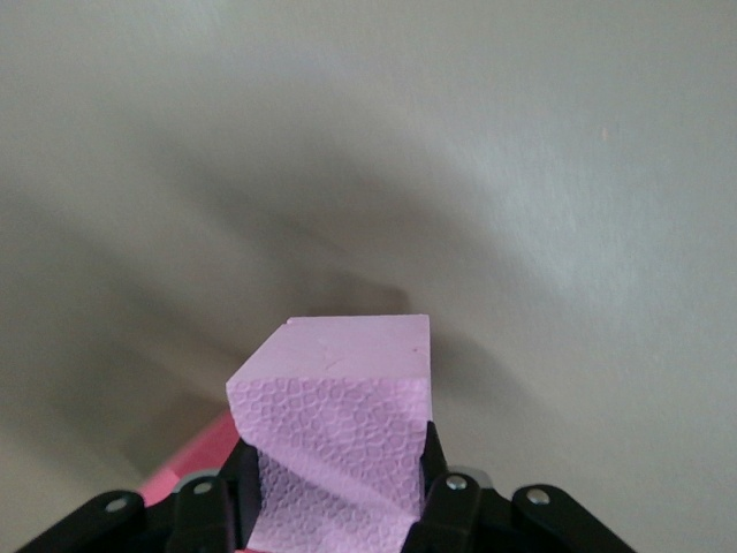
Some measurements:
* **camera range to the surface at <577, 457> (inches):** 8
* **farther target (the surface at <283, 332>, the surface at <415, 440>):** surface at <283, 332>
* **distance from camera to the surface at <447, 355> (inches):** 9
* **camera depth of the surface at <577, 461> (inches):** 8
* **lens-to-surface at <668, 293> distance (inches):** 8
